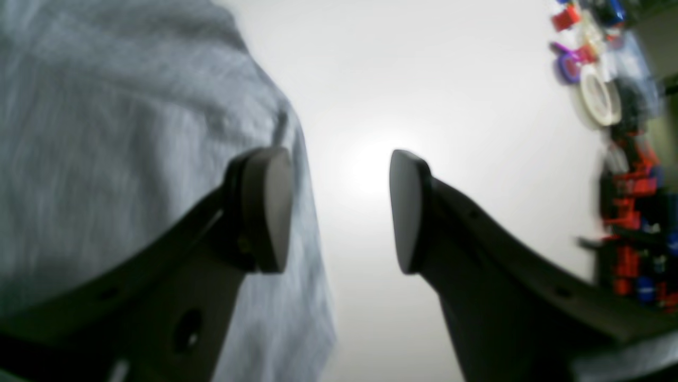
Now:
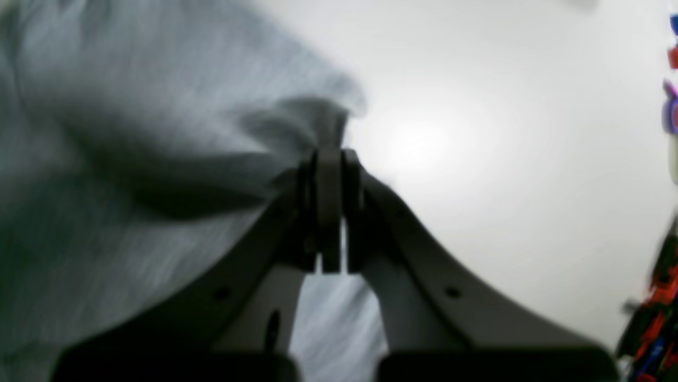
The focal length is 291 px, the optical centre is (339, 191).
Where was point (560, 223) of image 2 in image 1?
[491, 153]
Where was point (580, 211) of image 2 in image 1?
[508, 144]
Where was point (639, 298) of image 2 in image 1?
[593, 234]
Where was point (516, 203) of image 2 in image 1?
[442, 130]
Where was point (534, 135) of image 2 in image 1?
[443, 74]
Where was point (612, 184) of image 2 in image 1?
[530, 124]
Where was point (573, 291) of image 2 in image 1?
[524, 220]
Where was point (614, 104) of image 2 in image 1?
[510, 57]
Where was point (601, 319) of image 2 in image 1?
[562, 250]
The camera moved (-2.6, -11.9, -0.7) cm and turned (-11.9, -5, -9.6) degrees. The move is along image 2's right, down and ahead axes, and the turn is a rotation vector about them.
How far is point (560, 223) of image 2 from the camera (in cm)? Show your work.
In image 1: (491, 153)
Lens distortion: small
Without the rotation = (491, 153) rotated by (11.9, 5, 9.6) degrees = (542, 117)
Shift in y = 117 - 223 = -106 px
Pixels from centre = 117 - 191 = -74 px
Depth = (focal length * move down - pixels from centre * move ahead) / shift = (291 * (-11.9) - (-74) * (-0.7)) / (-106) = (-3462.9 - 51.8) / (-106) = -3514.7 / (-106) = 33.2 cm
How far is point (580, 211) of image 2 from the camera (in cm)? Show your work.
In image 1: (508, 144)
Lens distortion: small
Without the rotation = (508, 144) rotated by (11.9, 5, 9.6) degrees = (565, 109)
Shift in y = 109 - 211 = -102 px
Pixels from centre = 109 - 191 = -82 px
Depth = (focal length * move down - pixels from centre * move ahead) / shift = (291 * (-11.9) - (-82) * (-0.7)) / (-102) = (-3462.9 - 57.4) / (-102) = -3520.3 / (-102) = 34.5 cm
